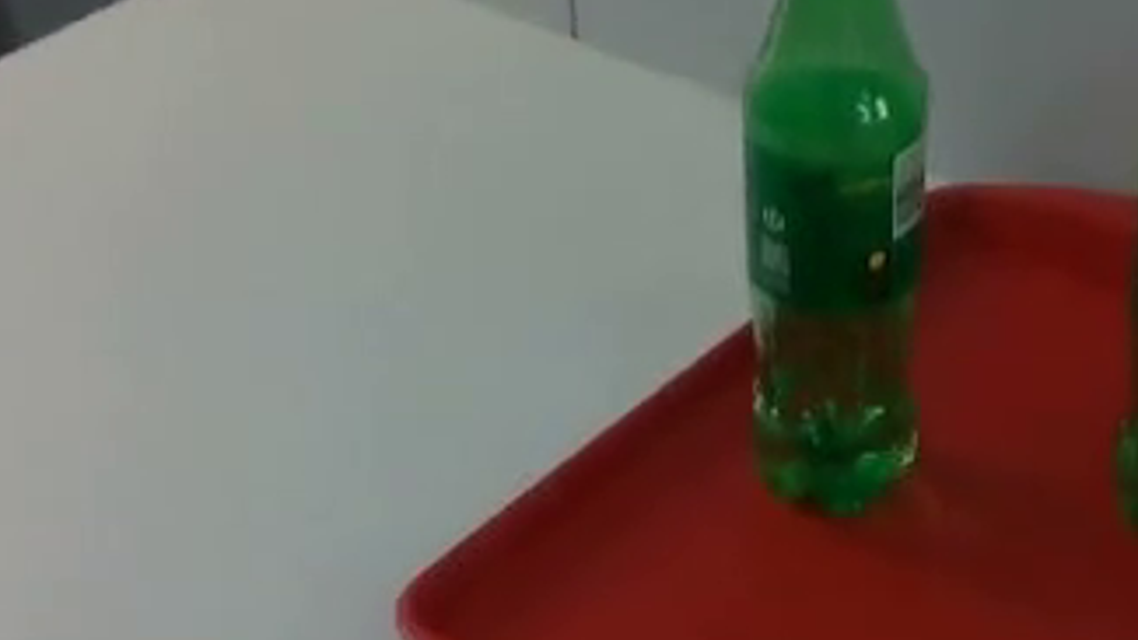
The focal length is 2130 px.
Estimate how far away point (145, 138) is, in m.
0.984
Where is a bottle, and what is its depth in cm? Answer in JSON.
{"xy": [835, 89], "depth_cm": 67.3}
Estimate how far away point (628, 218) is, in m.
0.931
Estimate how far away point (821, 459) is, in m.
0.772
